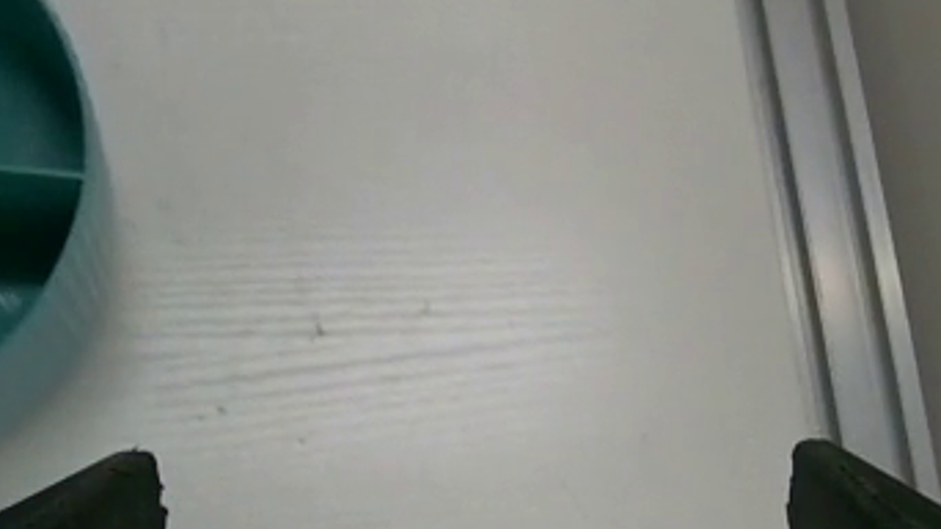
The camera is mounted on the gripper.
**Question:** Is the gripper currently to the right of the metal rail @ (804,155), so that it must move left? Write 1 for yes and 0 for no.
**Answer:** 0

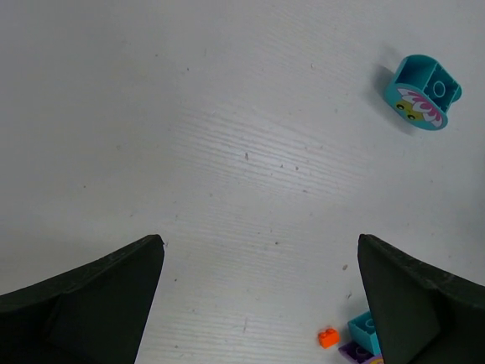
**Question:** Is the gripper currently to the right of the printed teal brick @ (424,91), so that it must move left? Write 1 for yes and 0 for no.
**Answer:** 0

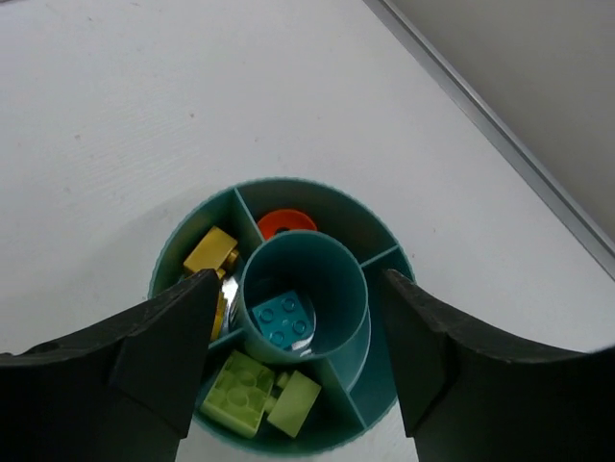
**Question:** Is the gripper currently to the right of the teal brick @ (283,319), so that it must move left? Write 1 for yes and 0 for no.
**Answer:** 1

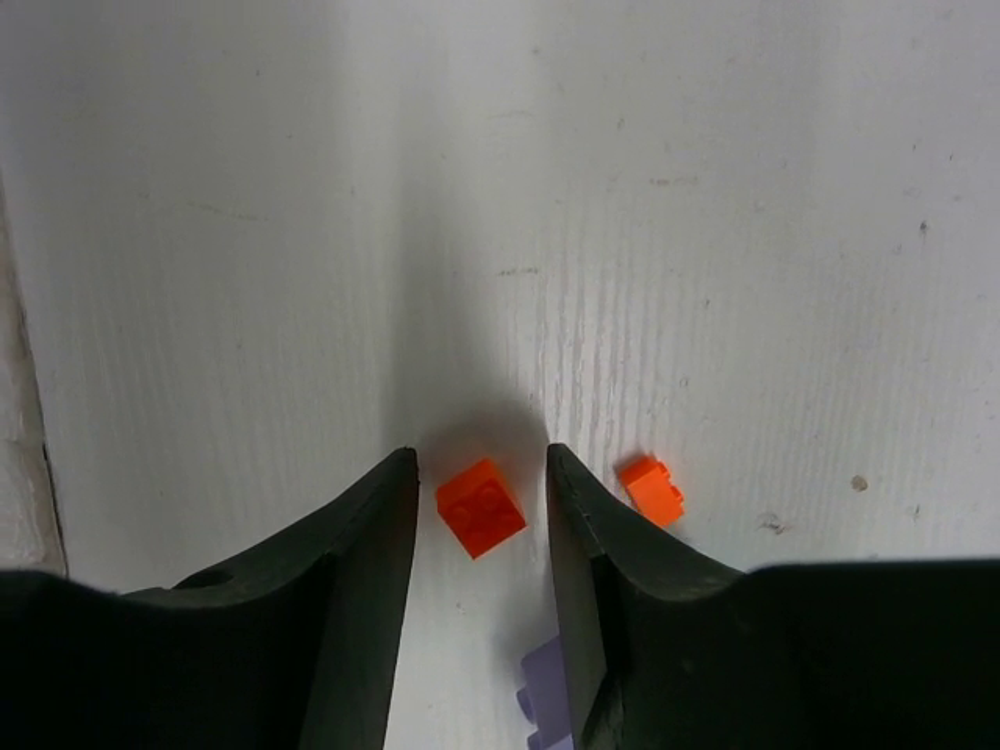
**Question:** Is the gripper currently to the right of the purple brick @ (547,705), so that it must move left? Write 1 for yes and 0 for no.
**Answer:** 0

